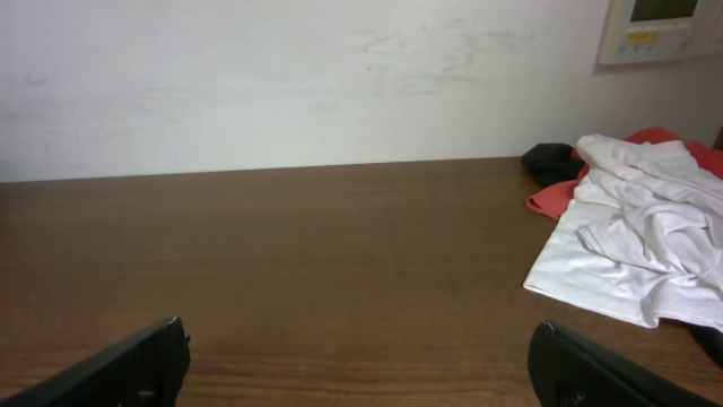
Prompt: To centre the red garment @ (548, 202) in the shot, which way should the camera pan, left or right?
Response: right

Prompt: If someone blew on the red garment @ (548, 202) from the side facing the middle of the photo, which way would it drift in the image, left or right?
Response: right

